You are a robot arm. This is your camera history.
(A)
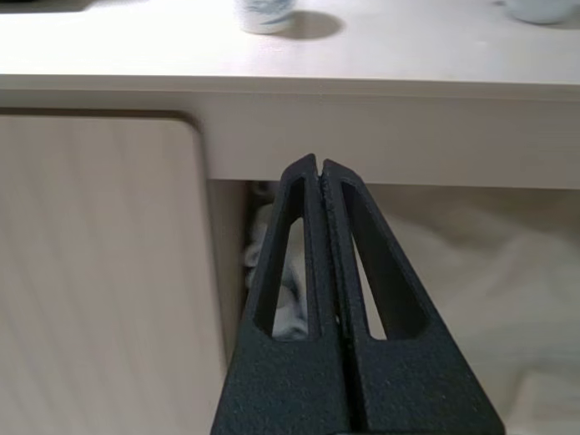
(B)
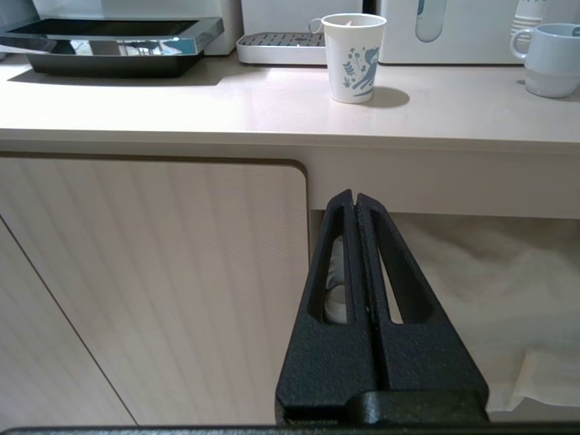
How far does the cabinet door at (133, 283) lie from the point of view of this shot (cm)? Maybe 59.4 centimetres.
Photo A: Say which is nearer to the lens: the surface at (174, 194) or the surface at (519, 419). The surface at (174, 194) is the nearer one.
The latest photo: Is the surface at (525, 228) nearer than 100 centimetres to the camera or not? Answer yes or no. Yes.
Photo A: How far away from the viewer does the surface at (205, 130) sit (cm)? 45.9 centimetres, roughly.
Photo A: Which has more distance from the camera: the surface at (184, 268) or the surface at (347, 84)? the surface at (184, 268)
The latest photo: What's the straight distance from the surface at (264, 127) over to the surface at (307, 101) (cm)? About 8.6 centimetres.
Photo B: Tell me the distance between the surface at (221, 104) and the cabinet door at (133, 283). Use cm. Estimated: 29.5 centimetres.
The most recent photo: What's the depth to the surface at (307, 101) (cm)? About 49.1 centimetres from the camera.
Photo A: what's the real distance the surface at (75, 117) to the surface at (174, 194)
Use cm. The distance is about 10.7 centimetres.
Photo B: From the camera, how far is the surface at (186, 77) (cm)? It's 57.8 centimetres away.
